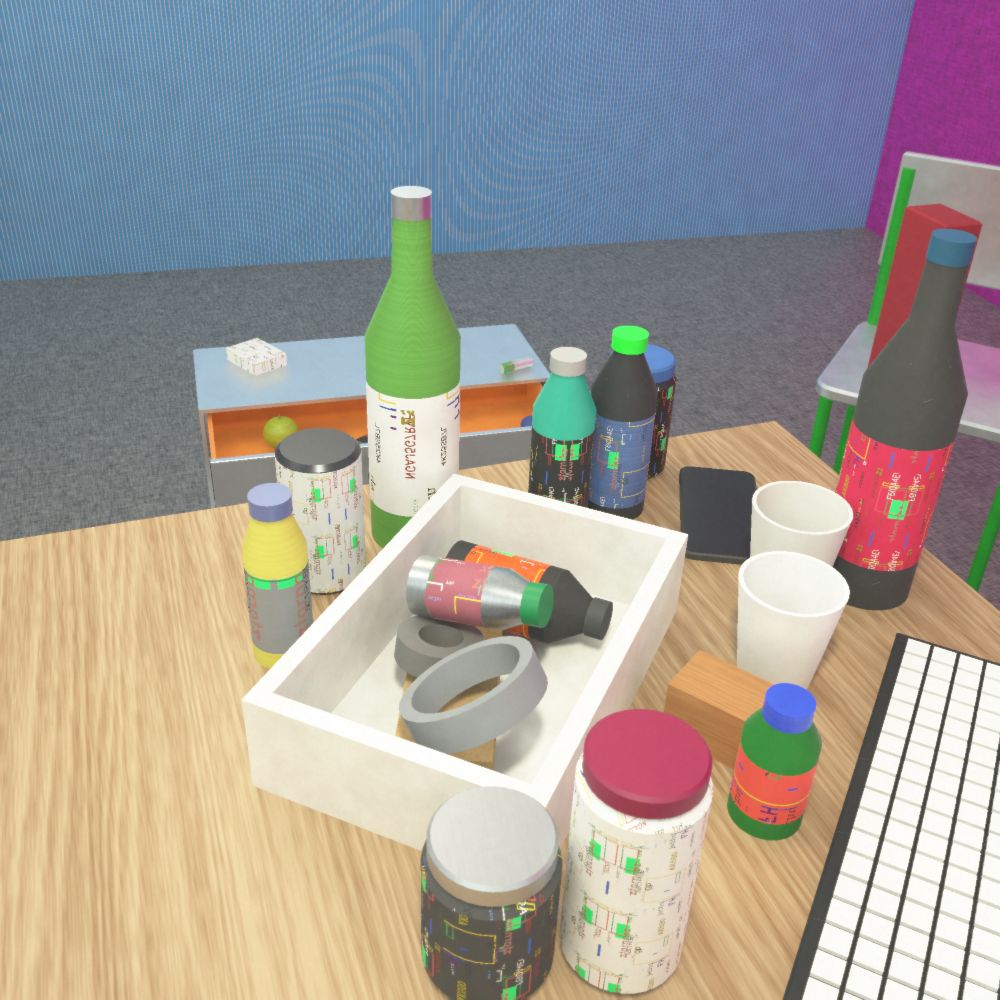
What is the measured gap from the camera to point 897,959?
59.6cm

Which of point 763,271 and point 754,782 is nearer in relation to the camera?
point 754,782

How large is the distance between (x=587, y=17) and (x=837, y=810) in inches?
144.32

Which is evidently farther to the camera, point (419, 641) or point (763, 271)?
point (763, 271)

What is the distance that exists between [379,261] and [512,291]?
0.557 meters

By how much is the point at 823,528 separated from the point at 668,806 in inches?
16.70

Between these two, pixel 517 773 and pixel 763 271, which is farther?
pixel 763 271

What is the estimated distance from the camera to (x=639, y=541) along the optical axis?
842mm

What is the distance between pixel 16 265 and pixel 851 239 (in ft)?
10.515

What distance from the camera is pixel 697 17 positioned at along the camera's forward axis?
3940mm

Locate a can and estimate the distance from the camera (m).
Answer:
(326, 503), 0.828 m

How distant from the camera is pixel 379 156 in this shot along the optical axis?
3.899 meters

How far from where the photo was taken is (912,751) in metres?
0.729

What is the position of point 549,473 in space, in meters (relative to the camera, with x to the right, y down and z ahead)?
(0.042, -0.023, 0.927)

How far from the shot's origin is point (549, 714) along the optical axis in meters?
0.767

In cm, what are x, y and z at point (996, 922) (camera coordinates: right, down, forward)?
(28.2, 24.0, 61.8)

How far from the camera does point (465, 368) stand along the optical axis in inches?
85.16

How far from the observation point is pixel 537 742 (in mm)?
744
